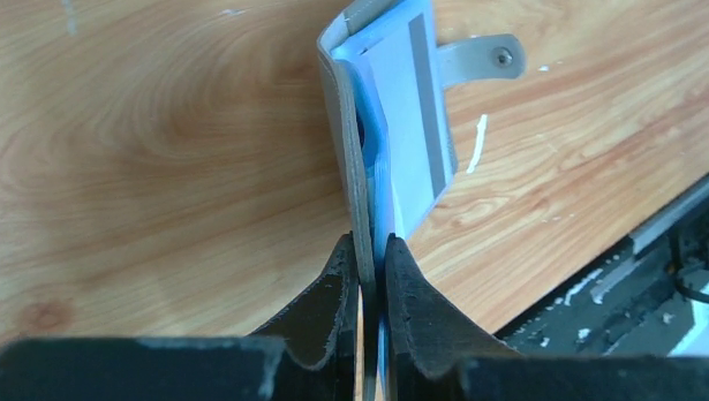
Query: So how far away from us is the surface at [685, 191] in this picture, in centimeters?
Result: 41.2 cm
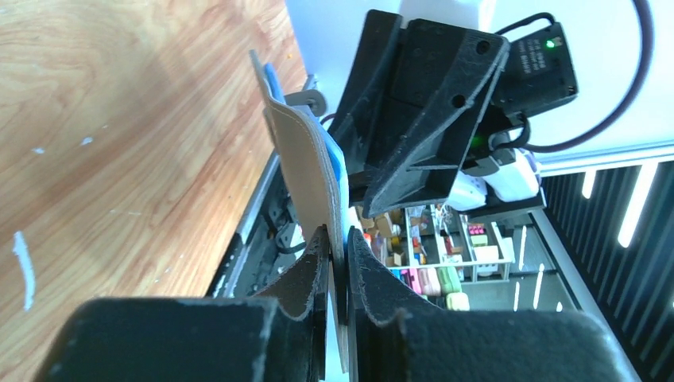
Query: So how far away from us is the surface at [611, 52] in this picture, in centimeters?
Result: 60.2 cm
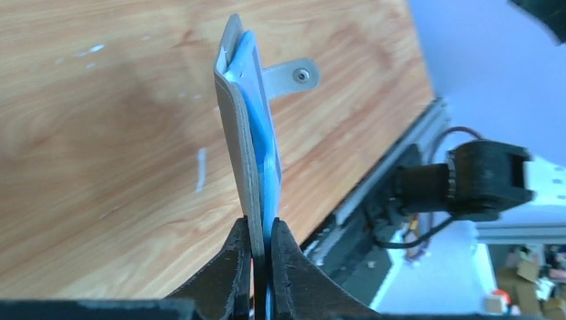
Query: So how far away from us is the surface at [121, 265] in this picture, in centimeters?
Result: 23.3 cm
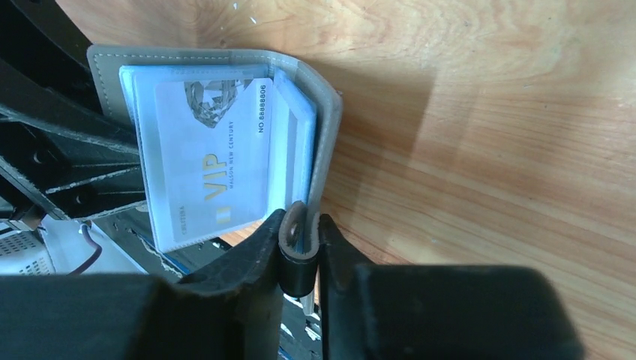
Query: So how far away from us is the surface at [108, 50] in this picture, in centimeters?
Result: 13.3 cm
